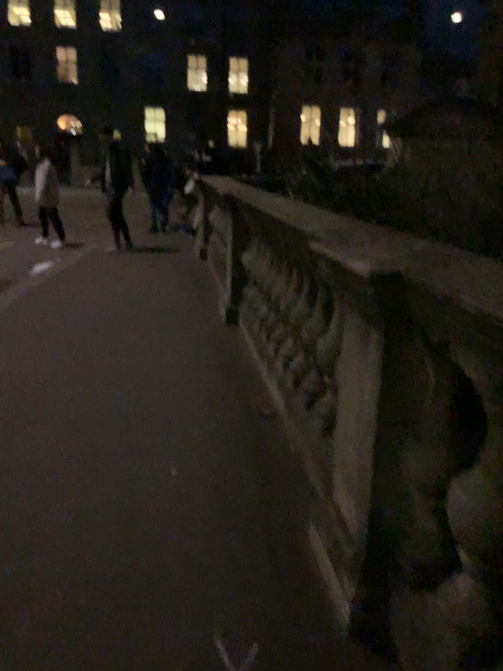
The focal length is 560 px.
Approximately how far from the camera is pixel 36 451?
2637 mm

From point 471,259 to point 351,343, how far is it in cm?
59

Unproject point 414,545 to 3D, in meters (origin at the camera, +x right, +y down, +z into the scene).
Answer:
(0.44, 0.59, 1.52)

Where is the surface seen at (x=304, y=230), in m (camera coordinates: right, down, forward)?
(0.21, -0.39, 2.25)

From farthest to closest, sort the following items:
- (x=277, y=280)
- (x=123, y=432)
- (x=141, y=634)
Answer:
(x=277, y=280) > (x=123, y=432) > (x=141, y=634)

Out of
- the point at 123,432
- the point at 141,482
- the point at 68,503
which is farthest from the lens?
the point at 123,432

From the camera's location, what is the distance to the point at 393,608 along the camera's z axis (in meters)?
1.55

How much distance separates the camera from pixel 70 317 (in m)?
4.83

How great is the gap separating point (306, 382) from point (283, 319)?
632 millimetres

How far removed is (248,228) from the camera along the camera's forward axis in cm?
409

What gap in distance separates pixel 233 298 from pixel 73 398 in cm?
177

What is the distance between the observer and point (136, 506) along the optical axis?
7.27 ft

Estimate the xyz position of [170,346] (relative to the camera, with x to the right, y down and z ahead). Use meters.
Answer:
(-0.59, 0.13, 4.11)

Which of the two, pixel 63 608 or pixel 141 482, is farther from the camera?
pixel 141 482

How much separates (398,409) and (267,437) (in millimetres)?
1399

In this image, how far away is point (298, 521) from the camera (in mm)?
2141

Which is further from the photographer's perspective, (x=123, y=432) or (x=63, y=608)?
(x=123, y=432)

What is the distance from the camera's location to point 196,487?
235 cm

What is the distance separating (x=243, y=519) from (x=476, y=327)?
1367 millimetres

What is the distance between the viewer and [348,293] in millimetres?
1531

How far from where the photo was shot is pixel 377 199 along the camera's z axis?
3.52 m

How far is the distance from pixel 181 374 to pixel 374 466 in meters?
2.21
